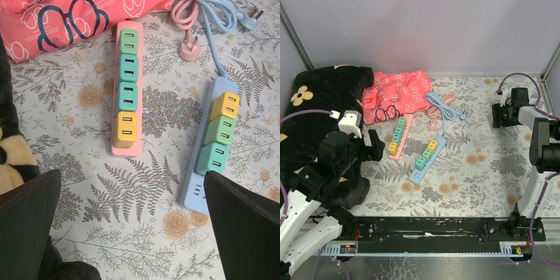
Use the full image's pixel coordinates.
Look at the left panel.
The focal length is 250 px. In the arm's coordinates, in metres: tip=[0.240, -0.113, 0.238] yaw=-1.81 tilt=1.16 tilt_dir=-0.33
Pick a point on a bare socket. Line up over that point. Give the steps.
Bare socket: at (195, 191)
Where the gripper would land: (104, 198)
Gap right in the image ~ 0.132 m
Gap up in the image ~ 0.009 m
Image right, in the arm's axes = (cos(yaw), sin(yaw)) = (cos(-1.81), sin(-1.81)) = (-0.237, -0.972)
Image up, in the arm's axes = (-sin(yaw), cos(yaw)) = (0.972, -0.237)
Move = gap right * image right + gap up * image up = 0.132 * (-0.237, -0.972) + 0.009 * (0.972, -0.237) = (-0.023, -0.130) m
New position = tip + move = (0.240, -0.113) + (-0.023, -0.130) = (0.217, -0.243) m
Distance to move = sqrt((-0.023)**2 + (-0.130)**2) = 0.132 m
Lined up before moving (within 0.02 m)? 0.132 >= 0.02, so no
